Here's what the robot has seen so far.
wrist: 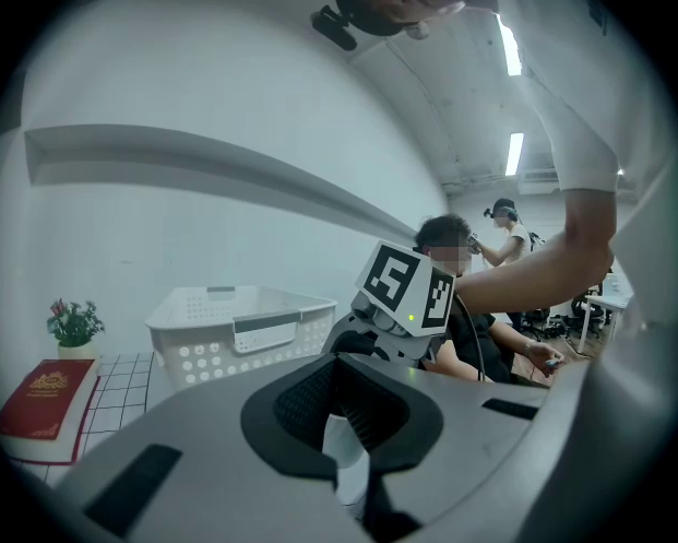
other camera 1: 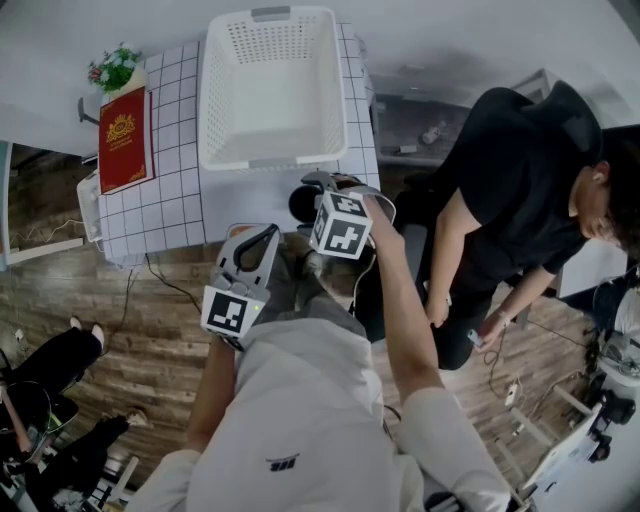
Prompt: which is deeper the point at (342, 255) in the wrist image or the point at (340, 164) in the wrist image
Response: the point at (342, 255) in the wrist image

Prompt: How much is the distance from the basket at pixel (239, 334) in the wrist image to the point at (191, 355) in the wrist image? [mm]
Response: 49 millimeters

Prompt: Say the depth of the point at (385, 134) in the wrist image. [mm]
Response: 1286 millimeters

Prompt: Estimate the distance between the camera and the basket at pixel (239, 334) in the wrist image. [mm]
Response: 142 millimeters

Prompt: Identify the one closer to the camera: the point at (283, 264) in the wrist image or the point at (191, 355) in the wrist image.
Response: the point at (191, 355) in the wrist image

